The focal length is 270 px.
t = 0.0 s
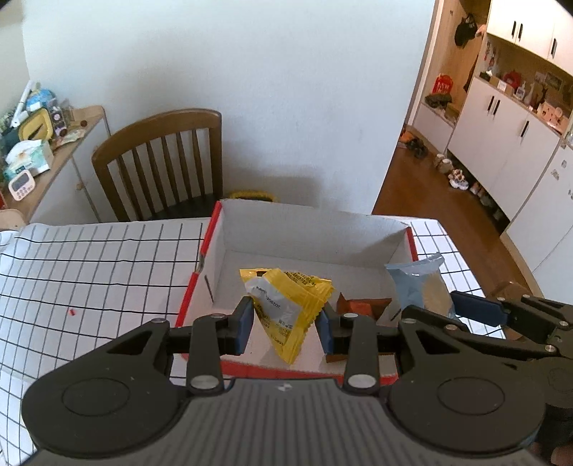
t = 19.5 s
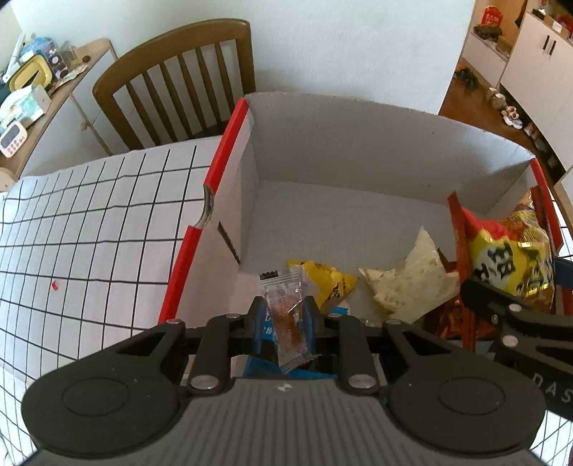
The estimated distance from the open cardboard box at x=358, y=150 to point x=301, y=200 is 3.0 in.
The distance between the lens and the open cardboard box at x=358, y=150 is 8.8 in.
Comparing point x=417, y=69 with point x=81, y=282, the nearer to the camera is point x=81, y=282.
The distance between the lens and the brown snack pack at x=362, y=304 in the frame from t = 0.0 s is 13.0 in.
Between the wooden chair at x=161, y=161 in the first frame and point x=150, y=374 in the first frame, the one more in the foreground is point x=150, y=374 in the first frame.
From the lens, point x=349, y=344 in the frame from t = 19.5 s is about 3.1 in away.
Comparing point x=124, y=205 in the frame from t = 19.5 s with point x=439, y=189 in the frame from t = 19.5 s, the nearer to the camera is point x=439, y=189 in the frame from t = 19.5 s.
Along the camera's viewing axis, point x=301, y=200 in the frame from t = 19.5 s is 10.5 in out.
